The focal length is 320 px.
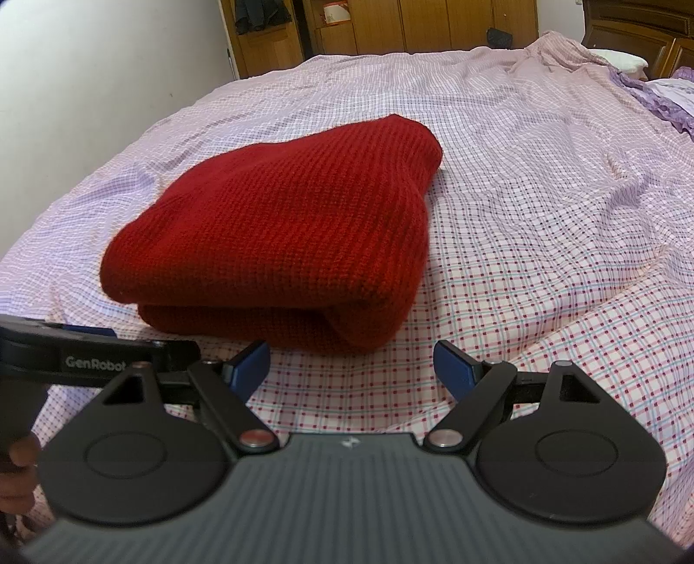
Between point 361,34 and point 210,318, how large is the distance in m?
2.992

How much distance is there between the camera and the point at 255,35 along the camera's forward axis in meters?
2.739

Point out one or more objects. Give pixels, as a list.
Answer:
- purple frilled pillow (668,95)
- white wall (108,65)

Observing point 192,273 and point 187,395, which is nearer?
point 187,395

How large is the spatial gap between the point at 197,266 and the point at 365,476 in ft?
0.424

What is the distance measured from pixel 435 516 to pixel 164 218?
0.650 ft

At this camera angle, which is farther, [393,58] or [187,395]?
[393,58]

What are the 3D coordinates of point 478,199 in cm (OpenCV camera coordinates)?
(11.1, -6.5, 26.9)

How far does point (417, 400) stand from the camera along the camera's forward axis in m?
0.153

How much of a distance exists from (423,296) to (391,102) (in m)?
0.472

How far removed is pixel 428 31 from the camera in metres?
2.157

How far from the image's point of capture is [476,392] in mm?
74

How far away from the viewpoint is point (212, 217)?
6.05 inches

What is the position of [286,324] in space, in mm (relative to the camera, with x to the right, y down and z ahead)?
(-35, 27, 167)

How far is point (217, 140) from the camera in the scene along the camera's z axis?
0.556 m

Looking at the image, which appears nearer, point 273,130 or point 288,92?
point 273,130

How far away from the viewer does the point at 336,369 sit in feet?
0.561

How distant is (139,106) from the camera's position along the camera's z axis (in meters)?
1.945
